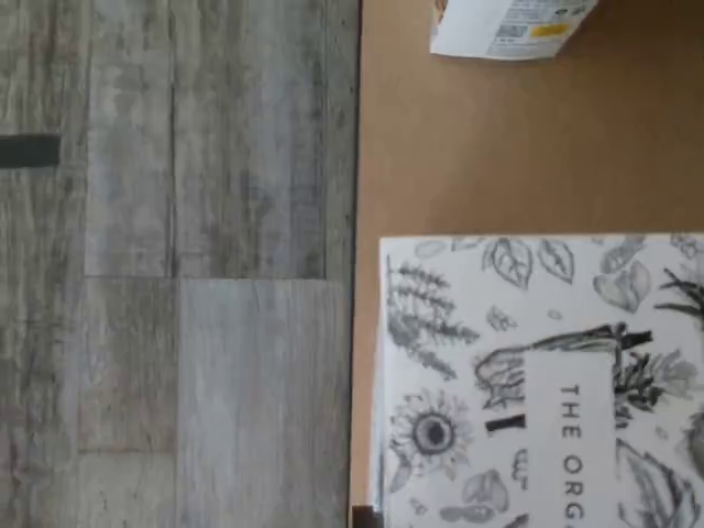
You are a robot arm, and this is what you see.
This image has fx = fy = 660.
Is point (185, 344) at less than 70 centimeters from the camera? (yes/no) Yes
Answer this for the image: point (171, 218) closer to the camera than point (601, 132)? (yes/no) No
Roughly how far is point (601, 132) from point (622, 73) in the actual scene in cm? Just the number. 2.9
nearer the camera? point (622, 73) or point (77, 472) point (622, 73)
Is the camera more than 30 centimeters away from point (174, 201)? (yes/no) Yes
